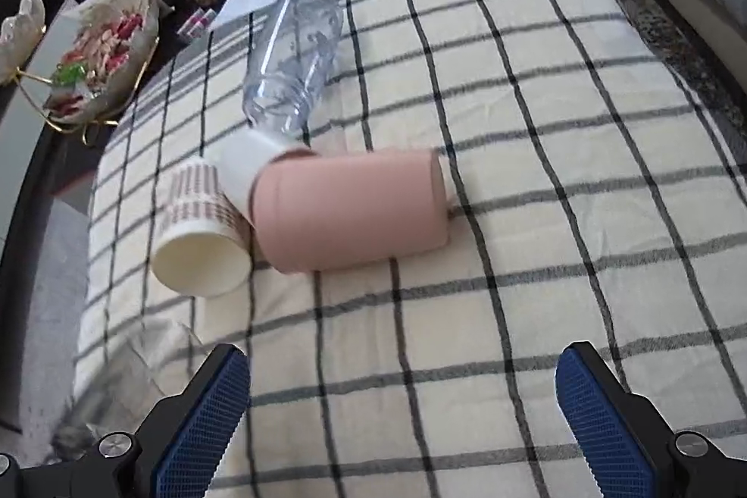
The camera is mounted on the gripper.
If a robot asked for the rightmost of the white cup at [199, 256] and the pink cup at [329, 212] picked the white cup at [199, 256], did it make a mistake? Yes.
Sweeping your gaze from the left side of the picture, which of the pink cup at [329, 212] or the white cup at [199, 256] would you notice later? The pink cup.
